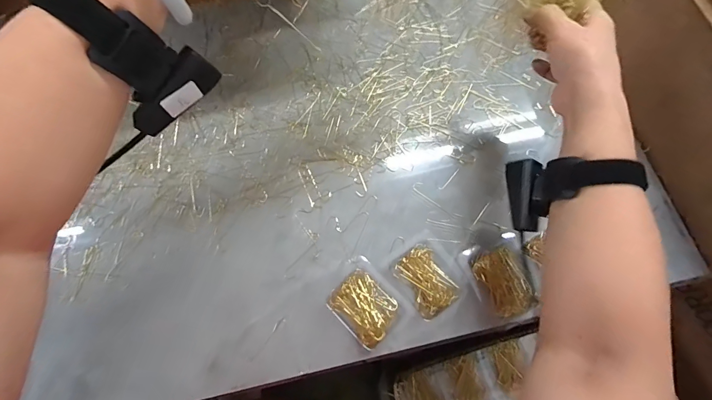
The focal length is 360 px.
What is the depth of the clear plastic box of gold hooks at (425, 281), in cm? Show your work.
Edges: (406, 244), (453, 304)
Actual size ≈ 8.6 cm
Apparent size = √((453 - 406)² + (304 - 244)²) = 76 px
Depth = focal length · actual size / apparent size = 360 · 8.6 / 76 = 40.7 cm
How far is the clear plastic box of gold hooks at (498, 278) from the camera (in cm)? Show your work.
Edges: (479, 228), (522, 314)
Actual size ≈ 10.7 cm
Apparent size = √((522 - 479)² + (314 - 228)²) = 96 px
Depth = focal length · actual size / apparent size = 360 · 10.7 / 96 = 40.1 cm
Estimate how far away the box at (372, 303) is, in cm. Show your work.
Edges: (347, 262), (401, 323)
Actual size ≈ 9.0 cm
Apparent size = √((401 - 347)² + (323 - 262)²) = 81 px
Depth = focal length · actual size / apparent size = 360 · 9.0 / 81 = 40.0 cm
